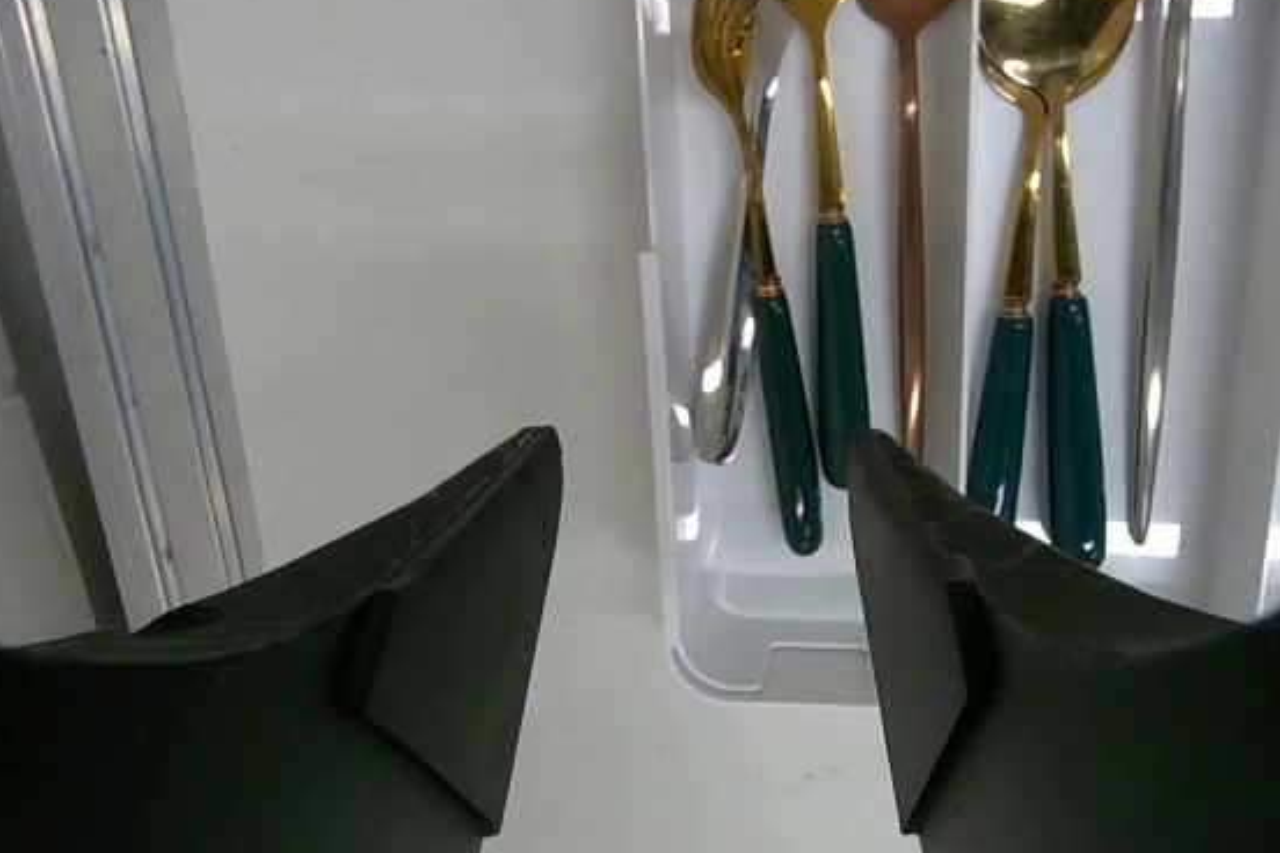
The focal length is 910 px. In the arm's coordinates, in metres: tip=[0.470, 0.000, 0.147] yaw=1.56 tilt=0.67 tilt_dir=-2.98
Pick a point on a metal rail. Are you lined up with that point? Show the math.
Metal rail: at (124, 244)
Where the gripper would land, going straight down: (766, 314)
Offset right in the picture ≈ -0.226 m
Offset up in the picture ≈ 0.016 m
Picture right, in the arm's axes = (cos(yaw), sin(yaw)) = (cos(1.56), sin(1.56)) = (0.011, 1.000)
Picture up, in the arm's axes = (-sin(yaw), cos(yaw)) = (-1.000, 0.011)
Move = offset right · picture right + offset up · picture up = -0.226 · (0.011, 1.000) + 0.016 · (-1.000, 0.011) = (-0.018, -0.226) m
Goal = tip + move = (0.470, 0.000) + (-0.018, -0.226) = (0.452, -0.226) m
Length of the move = √((-0.018)² + (-0.226)²) = 0.227 m
Lined up (within 0.02 m)? 0.227 ≥ 0.02, so no
